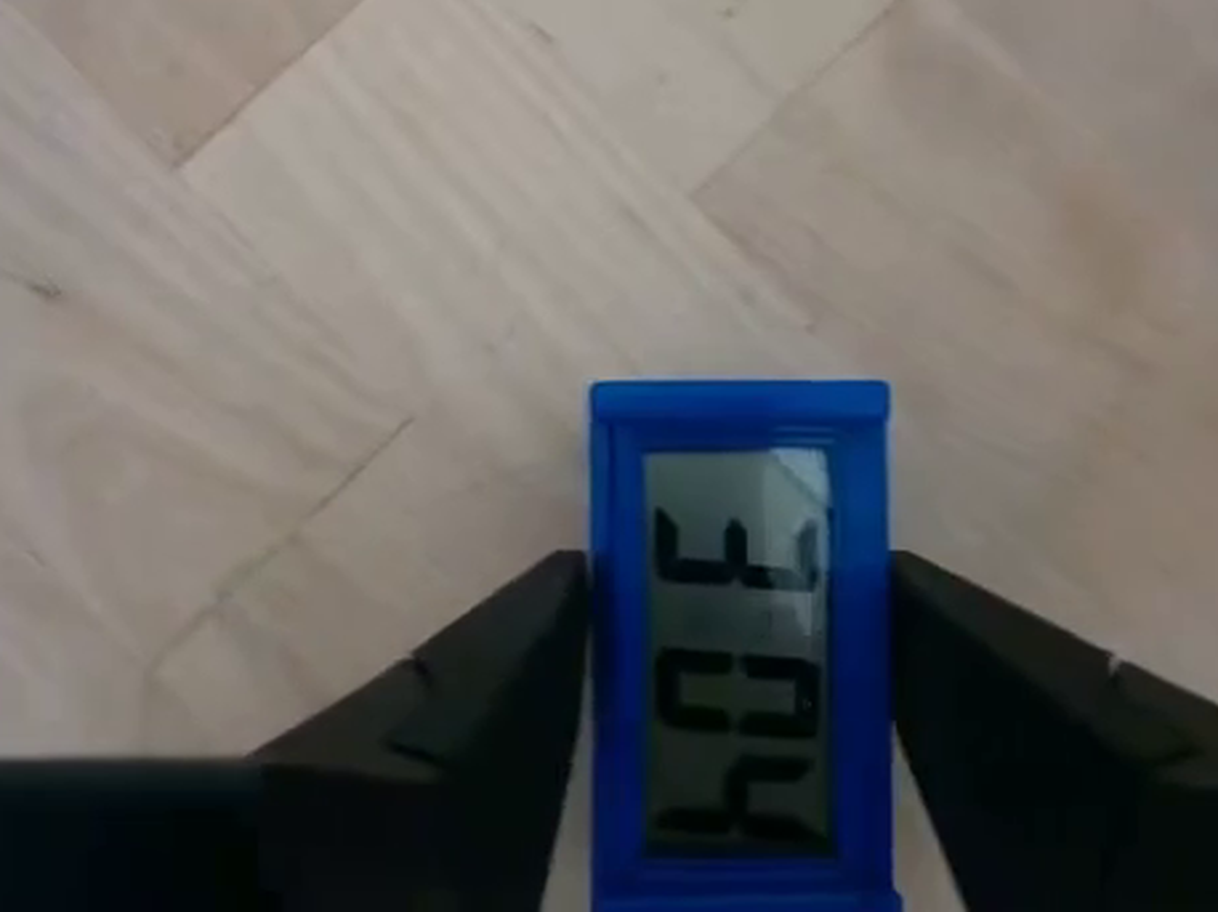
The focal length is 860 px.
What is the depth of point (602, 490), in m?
0.097
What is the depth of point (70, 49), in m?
0.117
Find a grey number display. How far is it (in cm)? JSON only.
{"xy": [740, 487], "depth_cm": 9.7}
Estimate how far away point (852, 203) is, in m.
0.119
